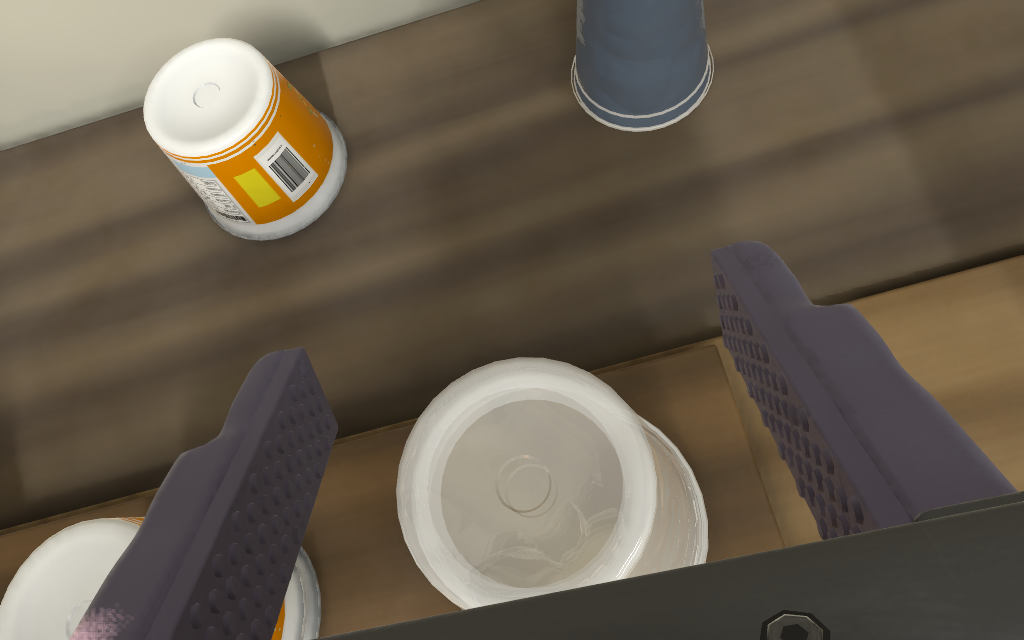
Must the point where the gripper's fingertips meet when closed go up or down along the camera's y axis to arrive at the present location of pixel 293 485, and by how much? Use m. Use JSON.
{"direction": "down", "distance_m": 0.023}

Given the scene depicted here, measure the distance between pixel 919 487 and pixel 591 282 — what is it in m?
0.276

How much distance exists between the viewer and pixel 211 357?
1.233 feet

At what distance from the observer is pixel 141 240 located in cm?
40.5

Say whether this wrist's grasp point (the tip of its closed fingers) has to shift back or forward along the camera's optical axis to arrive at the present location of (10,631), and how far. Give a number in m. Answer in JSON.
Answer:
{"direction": "forward", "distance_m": 0.079}

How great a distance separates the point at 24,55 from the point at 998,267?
478mm

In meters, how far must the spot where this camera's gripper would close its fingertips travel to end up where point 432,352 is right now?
0.208

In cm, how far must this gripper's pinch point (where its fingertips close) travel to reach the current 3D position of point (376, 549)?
17.9

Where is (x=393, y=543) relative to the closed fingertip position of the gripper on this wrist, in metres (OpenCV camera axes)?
(-0.046, 0.081, 0.149)

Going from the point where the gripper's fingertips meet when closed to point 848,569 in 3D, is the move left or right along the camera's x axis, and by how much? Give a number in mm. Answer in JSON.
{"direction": "right", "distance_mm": 25}

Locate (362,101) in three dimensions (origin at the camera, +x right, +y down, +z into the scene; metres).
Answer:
(-0.078, -0.113, 0.410)

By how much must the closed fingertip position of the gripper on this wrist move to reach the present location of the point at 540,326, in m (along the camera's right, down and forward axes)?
(0.012, -0.001, 0.200)

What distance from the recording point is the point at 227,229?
1.307 feet

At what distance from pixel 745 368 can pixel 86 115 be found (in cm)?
46.5

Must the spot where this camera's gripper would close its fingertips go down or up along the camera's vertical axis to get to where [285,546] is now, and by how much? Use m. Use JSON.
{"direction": "down", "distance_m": 0.031}

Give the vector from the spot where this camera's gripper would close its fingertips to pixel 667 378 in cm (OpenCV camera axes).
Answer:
(5.9, 1.8, 15.2)

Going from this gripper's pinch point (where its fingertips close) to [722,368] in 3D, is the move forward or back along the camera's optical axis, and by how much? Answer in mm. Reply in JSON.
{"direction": "forward", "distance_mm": 149}

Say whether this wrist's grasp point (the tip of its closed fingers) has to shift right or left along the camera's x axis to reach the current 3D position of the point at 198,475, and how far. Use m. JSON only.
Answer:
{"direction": "left", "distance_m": 0.047}

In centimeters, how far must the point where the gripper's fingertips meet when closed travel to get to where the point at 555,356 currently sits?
19.5

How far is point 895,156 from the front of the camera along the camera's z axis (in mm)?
350
